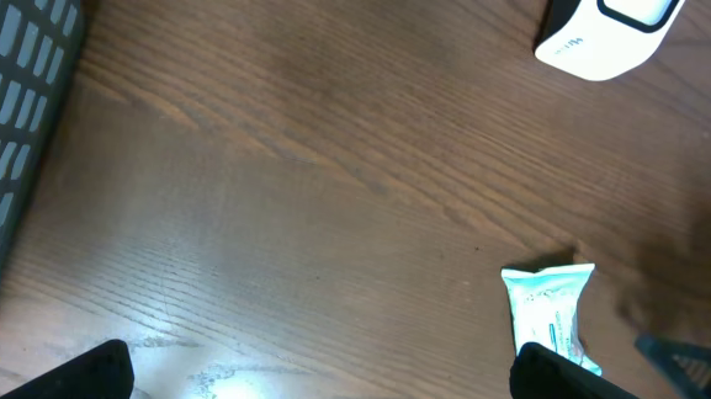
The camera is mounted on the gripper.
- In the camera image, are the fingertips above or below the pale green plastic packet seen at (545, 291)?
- Below
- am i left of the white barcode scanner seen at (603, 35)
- Yes
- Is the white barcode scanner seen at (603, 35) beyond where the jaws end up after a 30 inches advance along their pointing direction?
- No
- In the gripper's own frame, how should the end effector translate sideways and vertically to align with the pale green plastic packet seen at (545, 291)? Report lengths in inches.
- 9.5 inches right and 7.1 inches down
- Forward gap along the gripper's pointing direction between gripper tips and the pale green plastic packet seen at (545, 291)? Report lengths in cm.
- Approx. 27.8 centimeters
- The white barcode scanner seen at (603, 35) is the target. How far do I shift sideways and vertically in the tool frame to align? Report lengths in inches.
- 9.9 inches right and 2.6 inches up
